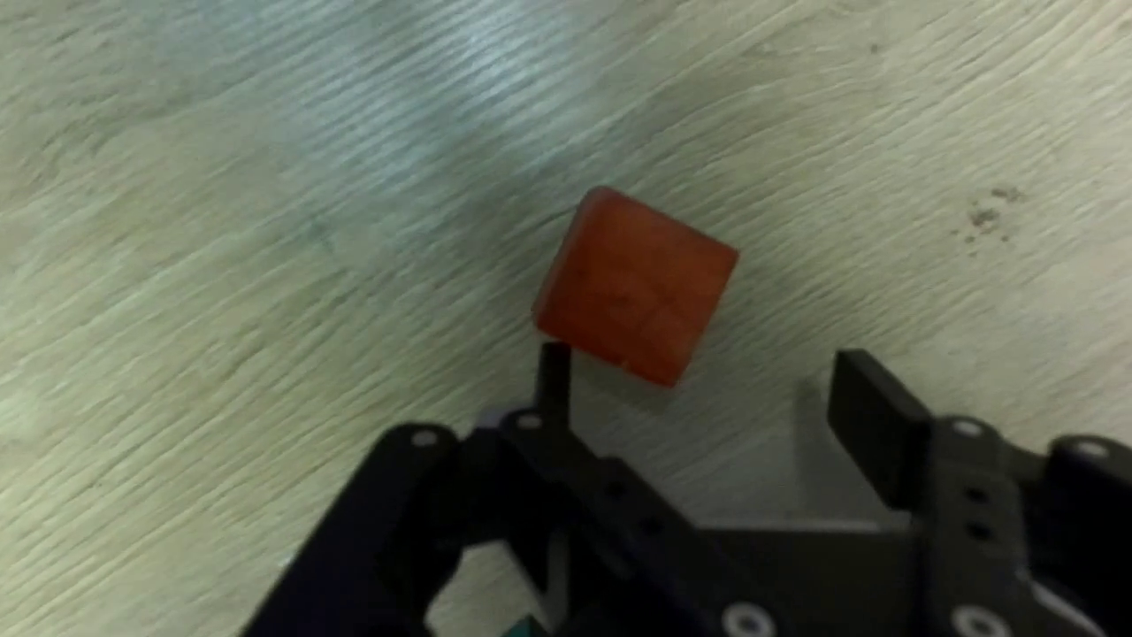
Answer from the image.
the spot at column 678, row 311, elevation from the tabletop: 3.4 centimetres
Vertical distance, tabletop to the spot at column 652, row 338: 3.4 centimetres
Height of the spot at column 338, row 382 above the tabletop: 0.0 centimetres
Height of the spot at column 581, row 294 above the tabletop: 3.3 centimetres
